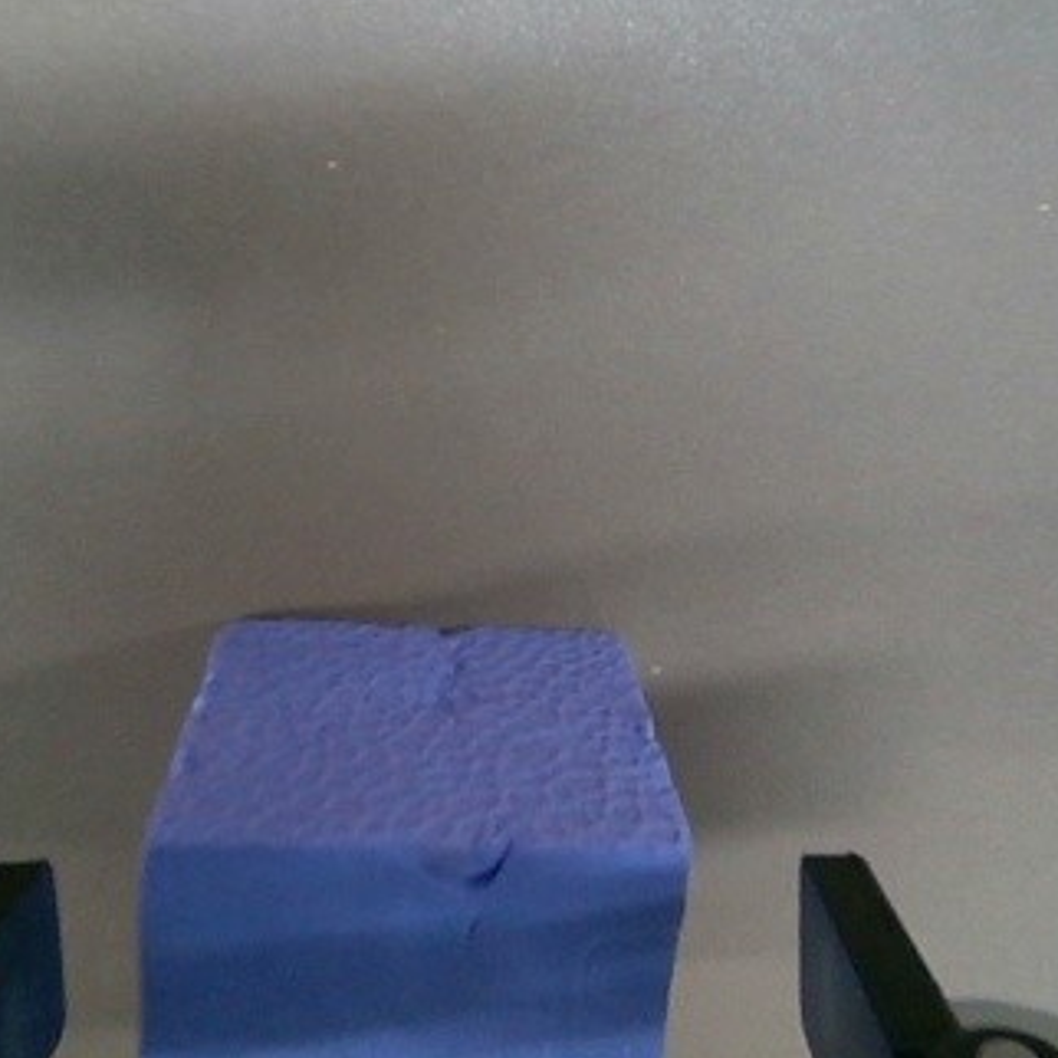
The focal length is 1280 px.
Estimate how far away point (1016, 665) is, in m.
0.180
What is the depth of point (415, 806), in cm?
12.5
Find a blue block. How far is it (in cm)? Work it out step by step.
Pixel: (418, 849)
Edges: (142, 908), (681, 908)
Apparent size = 681 - 142 = 539 px
Real size ≈ 5.1 cm
Depth = focal length * real size / apparent size = 1280 * 5.1 / 539 = 12.1 cm
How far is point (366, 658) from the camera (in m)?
0.157
